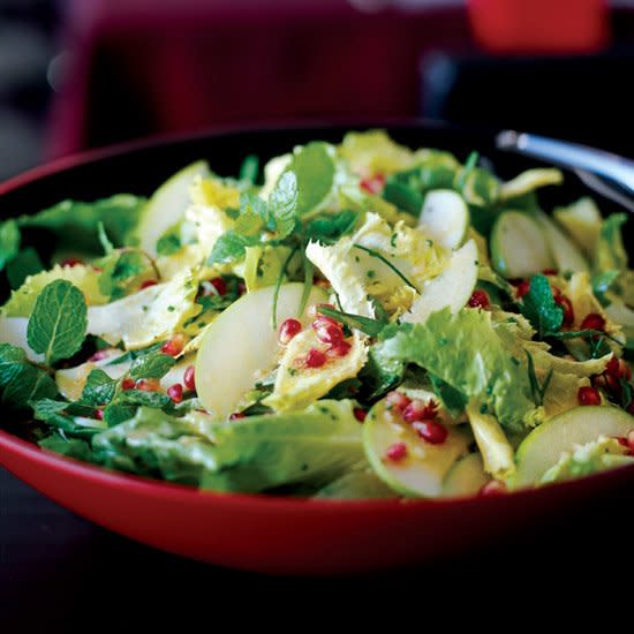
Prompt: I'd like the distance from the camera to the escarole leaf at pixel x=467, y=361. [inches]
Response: Roughly 21 inches.

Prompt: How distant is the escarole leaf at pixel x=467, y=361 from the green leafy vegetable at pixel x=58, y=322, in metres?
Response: Close to 0.18 metres.

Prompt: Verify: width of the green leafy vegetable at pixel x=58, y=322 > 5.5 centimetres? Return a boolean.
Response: false

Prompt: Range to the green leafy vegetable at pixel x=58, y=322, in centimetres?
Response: Estimated at 60 centimetres.

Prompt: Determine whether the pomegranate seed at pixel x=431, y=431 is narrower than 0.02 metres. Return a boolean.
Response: true

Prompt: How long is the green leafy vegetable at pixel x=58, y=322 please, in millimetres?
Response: Best guess, 36 millimetres.

